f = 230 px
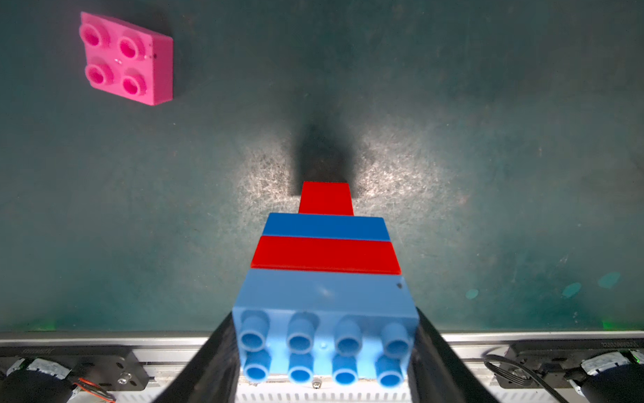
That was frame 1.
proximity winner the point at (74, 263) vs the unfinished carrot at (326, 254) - The unfinished carrot at (326, 254)
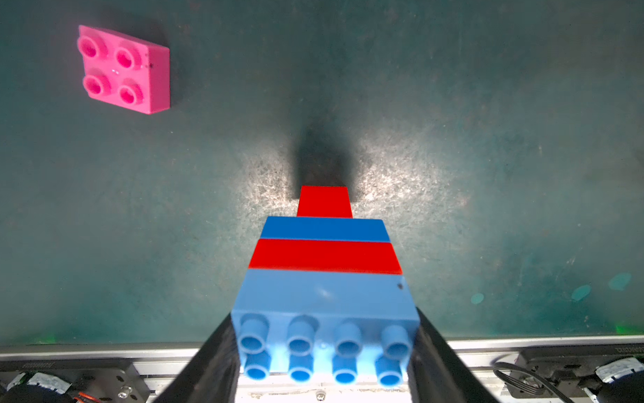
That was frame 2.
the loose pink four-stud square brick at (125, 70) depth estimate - 114 mm
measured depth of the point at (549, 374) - 232 mm
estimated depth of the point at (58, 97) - 139 mm
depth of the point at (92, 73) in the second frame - 116 mm
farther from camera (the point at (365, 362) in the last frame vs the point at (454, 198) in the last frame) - The point at (454, 198) in the last frame
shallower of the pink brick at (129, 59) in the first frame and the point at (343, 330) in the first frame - The point at (343, 330) in the first frame
